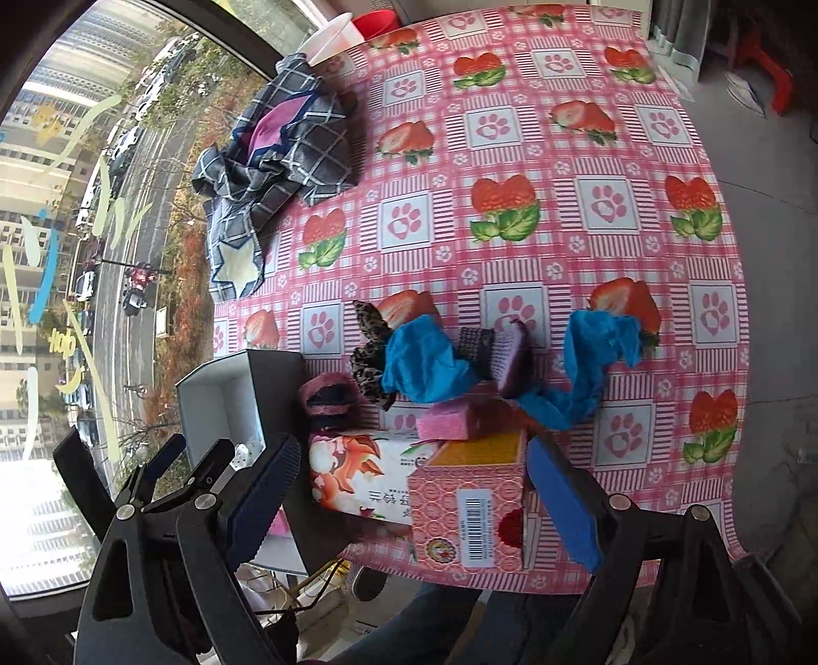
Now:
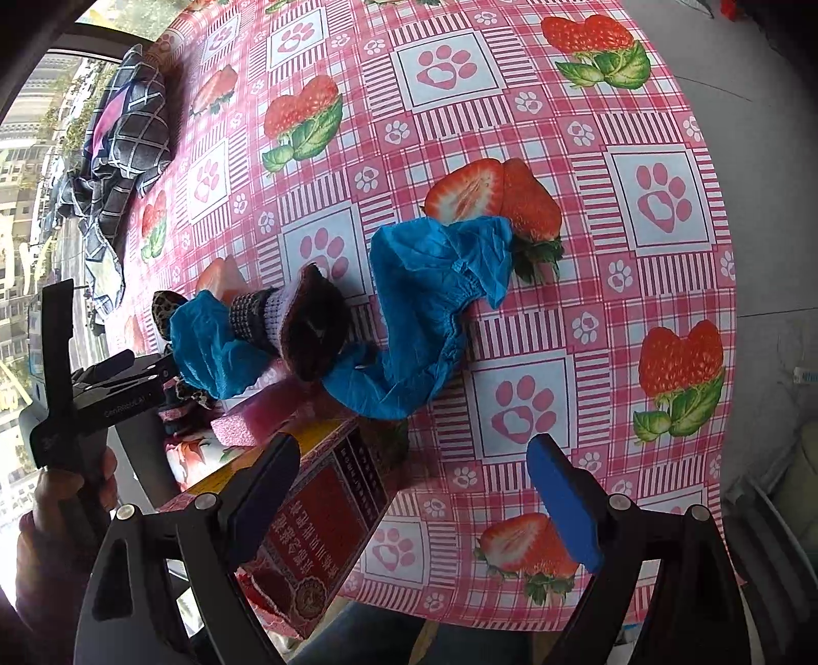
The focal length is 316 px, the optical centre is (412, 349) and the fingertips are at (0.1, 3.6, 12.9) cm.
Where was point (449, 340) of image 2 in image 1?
[598, 385]
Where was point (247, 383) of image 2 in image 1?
[457, 394]
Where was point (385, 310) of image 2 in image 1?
[571, 361]
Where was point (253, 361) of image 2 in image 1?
[473, 378]
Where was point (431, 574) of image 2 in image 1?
[536, 561]
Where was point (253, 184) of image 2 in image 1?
[459, 243]
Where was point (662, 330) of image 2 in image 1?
[704, 393]
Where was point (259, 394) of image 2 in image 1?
[464, 404]
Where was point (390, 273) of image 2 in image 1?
[576, 339]
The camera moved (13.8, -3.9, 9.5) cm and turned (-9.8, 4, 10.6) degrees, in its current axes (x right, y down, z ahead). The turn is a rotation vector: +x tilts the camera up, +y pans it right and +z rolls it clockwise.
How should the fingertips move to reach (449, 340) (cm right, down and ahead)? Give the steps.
In image 1: (598, 385)
Lens distortion: too large to triangulate
Depth ≈ 18.3 cm
Right of the camera = (x − centre x) × depth ÷ focal length = (449 − 412) × 18.3 ÷ 316 = 2.1 cm
Down from the camera = (y − centre y) × depth ÷ focal length = (340 − 349) × 18.3 ÷ 316 = -0.5 cm
From the fingertips = (right, down, depth) − fingertips = (2.1, -0.5, 18.3) − (0.1, 3.6, 12.9) = (2.0, -4.1, 5.4) cm
Between the fingers? no
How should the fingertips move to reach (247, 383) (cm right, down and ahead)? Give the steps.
In image 1: (457, 394)
Lens distortion: too large to triangulate
Depth ≈ 19.3 cm
Right of the camera ≈ -11.3 cm
Down from the camera ≈ 2.3 cm
From the fingertips = (right, down, depth) − fingertips = (-11.3, 2.3, 19.3) − (0.1, 3.6, 12.9) = (-11.4, -1.3, 6.4) cm
Between the fingers? no
